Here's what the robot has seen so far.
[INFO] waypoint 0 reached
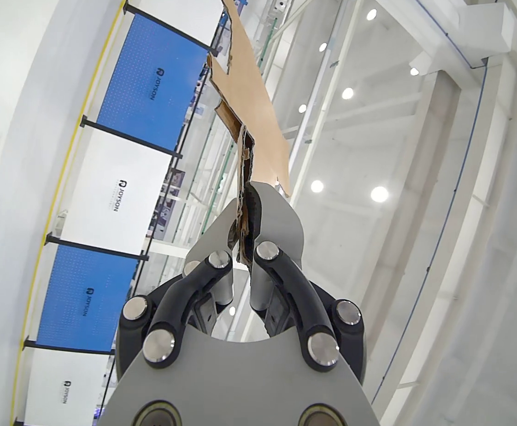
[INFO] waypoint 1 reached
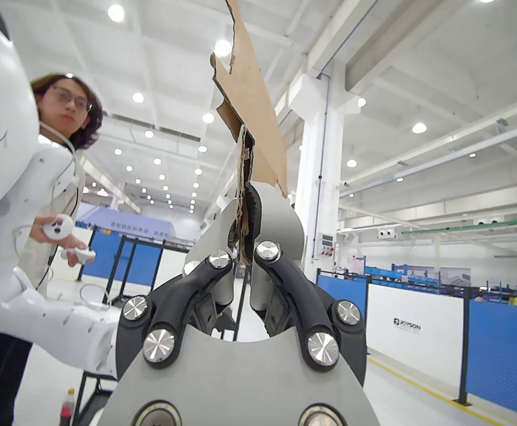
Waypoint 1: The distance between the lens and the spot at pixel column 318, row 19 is 3.16 m.
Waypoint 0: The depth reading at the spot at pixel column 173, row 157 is 2.91 m.
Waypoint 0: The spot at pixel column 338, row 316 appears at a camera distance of 0.07 m.
